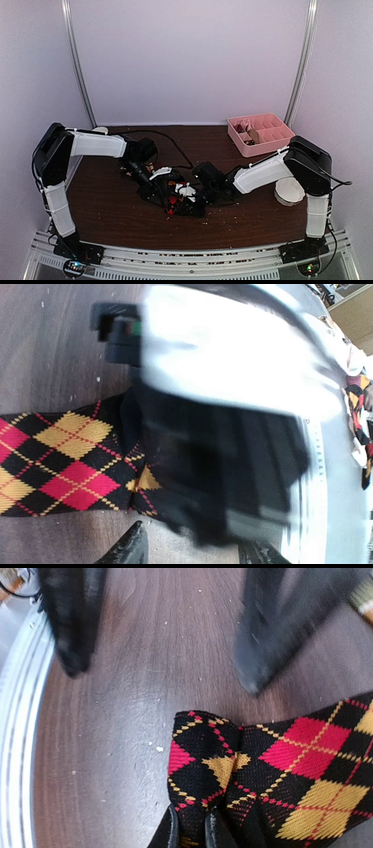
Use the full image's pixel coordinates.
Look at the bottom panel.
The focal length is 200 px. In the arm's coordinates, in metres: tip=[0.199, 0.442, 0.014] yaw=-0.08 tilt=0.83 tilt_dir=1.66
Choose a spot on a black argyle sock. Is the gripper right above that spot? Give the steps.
Black argyle sock: at (280, 766)
Spot straight below the gripper: (195, 810)
Offset right in the picture ≈ 0.046 m
Offset up in the picture ≈ 0.021 m
Picture right, in the arm's axes = (cos(yaw), sin(yaw)) = (cos(-0.08), sin(-0.08)) = (0.997, -0.080)
Picture up, in the arm's axes = (-sin(yaw), cos(yaw)) = (0.080, 0.997)
Move = offset right · picture right + offset up · picture up = 0.046 · (0.997, -0.080) + 0.021 · (0.080, 0.997) = (0.048, 0.017) m
New position = tip + move = (0.199, 0.442) + (0.048, 0.017) = (0.247, 0.459) m
Length of the move = √(0.048² + 0.017²) = 0.051 m
Lined up (within 0.02 m)? 0.051 ≥ 0.02, so no
